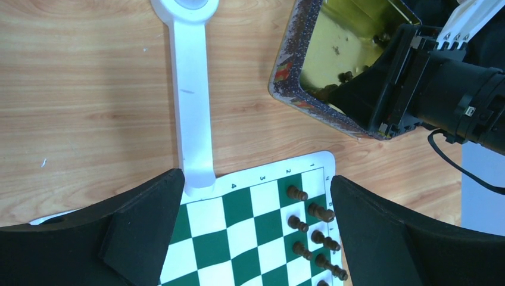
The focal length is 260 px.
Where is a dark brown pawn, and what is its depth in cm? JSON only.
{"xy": [297, 224], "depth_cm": 31.6}
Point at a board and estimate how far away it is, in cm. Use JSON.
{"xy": [234, 238], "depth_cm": 28.8}
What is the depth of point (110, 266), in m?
0.08
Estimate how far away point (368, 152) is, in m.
0.39
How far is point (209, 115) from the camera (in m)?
0.25
